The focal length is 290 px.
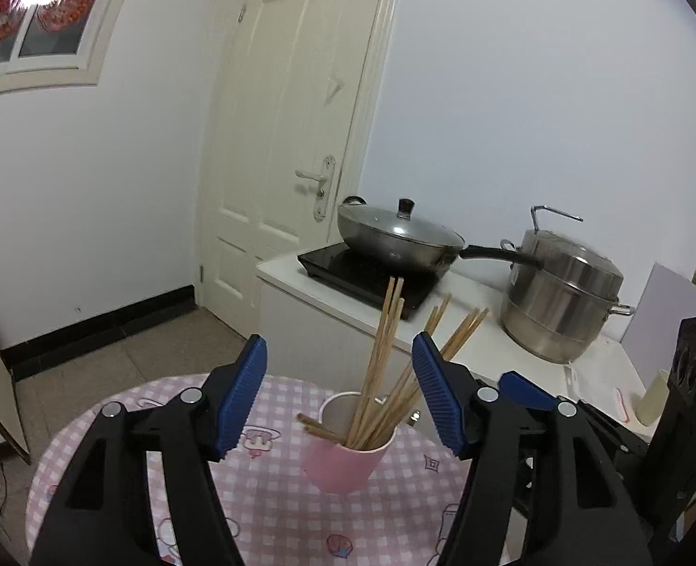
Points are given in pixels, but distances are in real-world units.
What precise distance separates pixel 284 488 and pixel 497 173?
875 mm

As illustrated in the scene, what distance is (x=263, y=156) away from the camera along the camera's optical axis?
44.41 inches

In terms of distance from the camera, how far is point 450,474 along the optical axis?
0.31 meters

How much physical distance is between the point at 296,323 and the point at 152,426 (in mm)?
526

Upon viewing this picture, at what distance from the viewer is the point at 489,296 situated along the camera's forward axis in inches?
29.49

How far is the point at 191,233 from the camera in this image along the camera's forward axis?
1503 mm

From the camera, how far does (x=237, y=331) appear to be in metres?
1.53

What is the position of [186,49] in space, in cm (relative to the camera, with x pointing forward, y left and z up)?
(92.2, 79.9, 113.9)

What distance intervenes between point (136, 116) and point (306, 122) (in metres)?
0.84

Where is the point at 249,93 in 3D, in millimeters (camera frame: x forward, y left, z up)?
(1073, 450, 862)

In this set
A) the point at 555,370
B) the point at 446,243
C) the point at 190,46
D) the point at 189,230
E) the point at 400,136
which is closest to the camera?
the point at 555,370

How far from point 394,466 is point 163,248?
1.56 metres

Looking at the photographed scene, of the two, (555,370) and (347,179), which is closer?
(555,370)

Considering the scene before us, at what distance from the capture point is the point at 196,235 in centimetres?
150.9

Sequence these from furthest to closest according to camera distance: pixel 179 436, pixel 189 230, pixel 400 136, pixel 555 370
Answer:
pixel 189 230 → pixel 400 136 → pixel 555 370 → pixel 179 436

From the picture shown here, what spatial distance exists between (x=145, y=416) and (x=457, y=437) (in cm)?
9.2

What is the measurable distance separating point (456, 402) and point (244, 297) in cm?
145.7

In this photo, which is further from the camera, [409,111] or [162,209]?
[162,209]

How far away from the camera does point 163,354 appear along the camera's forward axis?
120.1cm

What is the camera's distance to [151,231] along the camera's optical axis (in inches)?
49.74

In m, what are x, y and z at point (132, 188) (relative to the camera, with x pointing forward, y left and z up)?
(1.070, 1.043, 0.438)

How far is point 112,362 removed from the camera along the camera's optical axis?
3.356 ft

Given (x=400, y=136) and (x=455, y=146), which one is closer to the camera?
(x=455, y=146)
